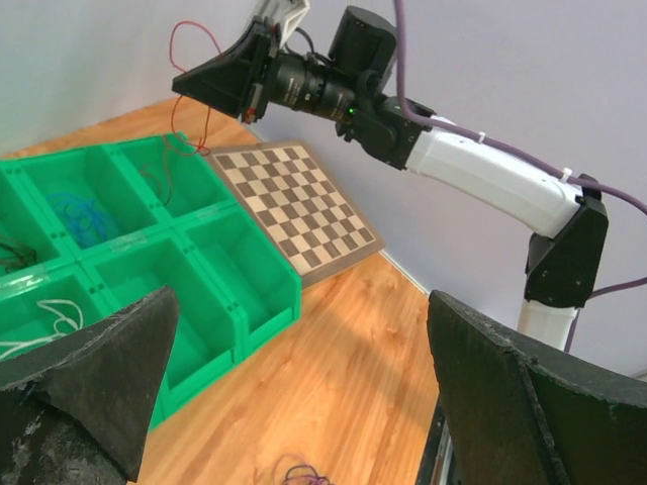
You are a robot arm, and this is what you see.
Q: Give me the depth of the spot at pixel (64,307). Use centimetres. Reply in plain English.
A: The depth of the spot at pixel (64,307) is 43.9 centimetres.
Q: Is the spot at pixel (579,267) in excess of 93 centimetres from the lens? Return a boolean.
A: false
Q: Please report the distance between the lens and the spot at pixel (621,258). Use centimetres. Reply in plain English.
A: From the lens, the spot at pixel (621,258) is about 79.3 centimetres away.
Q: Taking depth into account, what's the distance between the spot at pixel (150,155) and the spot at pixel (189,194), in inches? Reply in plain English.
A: Between the spot at pixel (150,155) and the spot at pixel (189,194), the distance is 3.3 inches.
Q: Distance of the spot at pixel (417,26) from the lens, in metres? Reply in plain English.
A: From the lens, the spot at pixel (417,26) is about 0.747 metres away.
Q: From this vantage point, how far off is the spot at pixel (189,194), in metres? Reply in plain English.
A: The camera is separated from the spot at pixel (189,194) by 0.653 metres.
